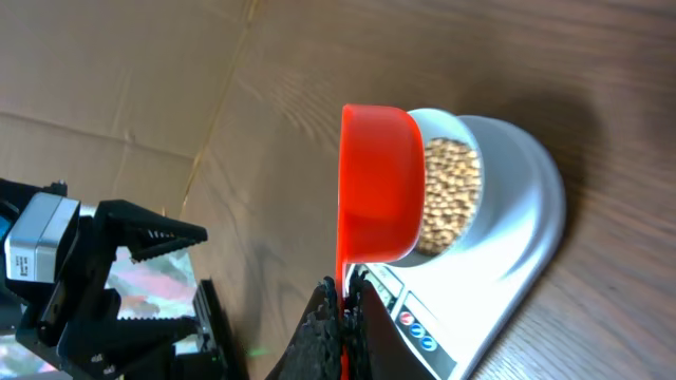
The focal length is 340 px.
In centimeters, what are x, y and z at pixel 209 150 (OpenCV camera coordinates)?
(-33.4, -10.1, 91.4)

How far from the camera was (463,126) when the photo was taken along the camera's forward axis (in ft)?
0.729

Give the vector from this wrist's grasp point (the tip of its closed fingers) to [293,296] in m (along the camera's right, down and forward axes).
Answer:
(-0.058, 0.117, 0.386)

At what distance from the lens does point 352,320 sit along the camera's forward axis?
3.02 inches

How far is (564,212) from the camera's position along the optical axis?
23.4 cm

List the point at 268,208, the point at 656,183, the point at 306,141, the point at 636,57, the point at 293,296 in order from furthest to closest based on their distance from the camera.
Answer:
the point at 268,208 → the point at 306,141 → the point at 293,296 → the point at 636,57 → the point at 656,183

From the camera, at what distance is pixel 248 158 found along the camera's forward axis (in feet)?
2.278

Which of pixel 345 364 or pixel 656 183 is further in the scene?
pixel 656 183

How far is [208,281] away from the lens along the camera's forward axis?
0.727 metres

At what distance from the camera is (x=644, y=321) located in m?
0.200

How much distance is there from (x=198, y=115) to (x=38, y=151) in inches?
14.24

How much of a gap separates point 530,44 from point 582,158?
110 mm

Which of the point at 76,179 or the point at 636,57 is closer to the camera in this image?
the point at 636,57

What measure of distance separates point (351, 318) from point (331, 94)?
18.14 inches

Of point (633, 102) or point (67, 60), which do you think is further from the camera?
point (67, 60)

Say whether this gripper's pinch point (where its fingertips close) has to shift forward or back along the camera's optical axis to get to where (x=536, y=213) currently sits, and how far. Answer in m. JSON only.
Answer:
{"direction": "forward", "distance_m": 0.127}

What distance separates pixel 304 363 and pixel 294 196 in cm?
47.3

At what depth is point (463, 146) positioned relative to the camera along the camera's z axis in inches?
10.30

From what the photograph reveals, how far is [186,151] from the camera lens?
3.081 ft

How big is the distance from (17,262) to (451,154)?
295mm

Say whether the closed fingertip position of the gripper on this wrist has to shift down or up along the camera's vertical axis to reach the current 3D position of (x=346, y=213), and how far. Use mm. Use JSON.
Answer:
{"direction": "up", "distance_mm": 28}

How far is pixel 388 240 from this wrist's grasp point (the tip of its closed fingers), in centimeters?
2.6

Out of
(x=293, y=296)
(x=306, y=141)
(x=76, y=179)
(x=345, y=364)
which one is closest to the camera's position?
(x=345, y=364)

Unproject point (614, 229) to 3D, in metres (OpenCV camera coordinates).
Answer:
(0.180, 0.027, 0.219)

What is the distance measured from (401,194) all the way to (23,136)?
980 mm

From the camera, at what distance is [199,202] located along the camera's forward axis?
0.892m

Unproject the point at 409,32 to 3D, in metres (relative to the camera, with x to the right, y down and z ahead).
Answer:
(0.088, -0.185, 0.404)
